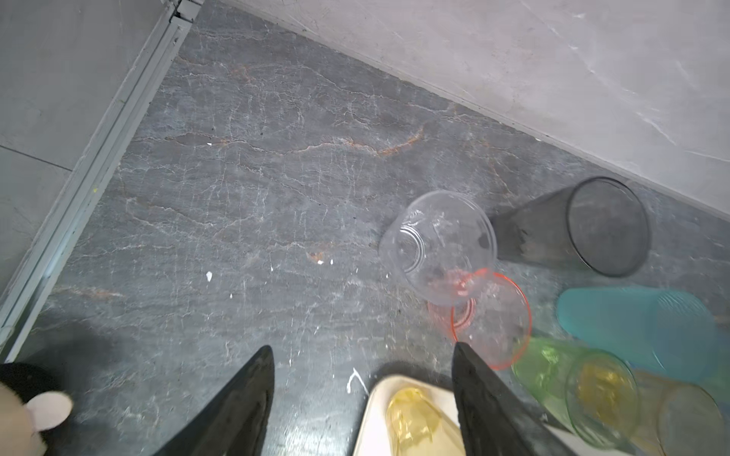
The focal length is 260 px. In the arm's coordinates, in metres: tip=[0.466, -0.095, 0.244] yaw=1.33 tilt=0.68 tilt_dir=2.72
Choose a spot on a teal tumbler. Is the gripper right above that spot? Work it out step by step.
Teal tumbler: at (652, 325)
Going straight down, the gripper lands at: (337, 301)
Offset right in the picture ≈ 0.289 m
Offset up in the picture ≈ -0.015 m
Picture right, in the arm's axes = (cos(yaw), sin(yaw)) = (cos(1.33), sin(1.33)) = (0.238, 0.971)
Picture up, in the arm's axes = (-sin(yaw), cos(yaw)) = (-0.971, 0.238)
Move = offset right × picture right + offset up × picture up = 0.289 × (0.238, 0.971) + (-0.015) × (-0.971, 0.238) = (0.083, 0.277) m
Target = tip + move = (0.466, -0.095) + (0.083, 0.277) = (0.549, 0.182) m
Distance to move = √(0.083² + 0.277²) = 0.289 m
Lined up (within 0.02 m)? 0.289 ≥ 0.02, so no
